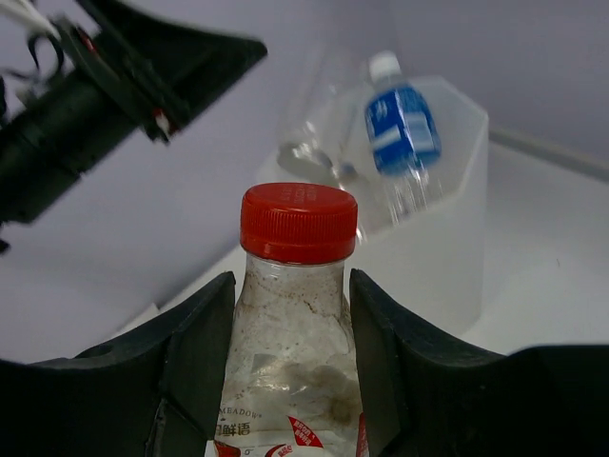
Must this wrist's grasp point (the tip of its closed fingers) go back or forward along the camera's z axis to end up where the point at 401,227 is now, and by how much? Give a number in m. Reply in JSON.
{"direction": "forward", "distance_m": 0.118}

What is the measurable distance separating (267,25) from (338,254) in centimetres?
61.5

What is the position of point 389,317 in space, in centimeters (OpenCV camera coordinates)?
(2.1, 2.2, 9.5)

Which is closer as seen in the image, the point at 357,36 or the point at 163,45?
the point at 163,45

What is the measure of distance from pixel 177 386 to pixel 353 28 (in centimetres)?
74.2

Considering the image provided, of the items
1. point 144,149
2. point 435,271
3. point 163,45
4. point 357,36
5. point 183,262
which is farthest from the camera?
point 183,262

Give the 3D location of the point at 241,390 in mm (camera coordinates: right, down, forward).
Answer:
(-20, 49, 114)

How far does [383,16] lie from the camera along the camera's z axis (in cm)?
70.5

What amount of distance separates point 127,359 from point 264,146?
0.683m

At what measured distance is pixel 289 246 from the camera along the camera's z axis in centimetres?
11.0

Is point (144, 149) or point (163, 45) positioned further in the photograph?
point (144, 149)

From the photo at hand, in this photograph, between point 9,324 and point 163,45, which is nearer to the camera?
point 163,45

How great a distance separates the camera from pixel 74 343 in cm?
74.3

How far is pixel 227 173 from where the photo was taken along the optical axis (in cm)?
71.7

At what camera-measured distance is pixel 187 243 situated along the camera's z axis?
0.749 meters

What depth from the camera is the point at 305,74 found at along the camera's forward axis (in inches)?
27.21

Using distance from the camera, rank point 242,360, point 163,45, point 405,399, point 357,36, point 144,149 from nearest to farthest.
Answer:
point 405,399
point 242,360
point 163,45
point 144,149
point 357,36

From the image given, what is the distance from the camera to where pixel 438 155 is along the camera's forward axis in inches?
13.42

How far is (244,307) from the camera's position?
0.125 m

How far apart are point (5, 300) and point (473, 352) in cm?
80.0

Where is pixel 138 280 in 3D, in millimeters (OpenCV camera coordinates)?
(-331, 97, 739)

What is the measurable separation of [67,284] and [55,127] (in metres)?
0.546

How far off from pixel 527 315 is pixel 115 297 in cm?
70.7

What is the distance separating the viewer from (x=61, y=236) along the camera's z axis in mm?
631

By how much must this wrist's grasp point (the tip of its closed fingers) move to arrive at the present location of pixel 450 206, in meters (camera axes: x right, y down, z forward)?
(0.114, -0.038, 0.133)

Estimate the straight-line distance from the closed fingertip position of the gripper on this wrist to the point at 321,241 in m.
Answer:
0.042

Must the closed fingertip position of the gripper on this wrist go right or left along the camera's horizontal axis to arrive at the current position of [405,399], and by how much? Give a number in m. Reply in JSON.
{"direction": "right", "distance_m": 0.022}
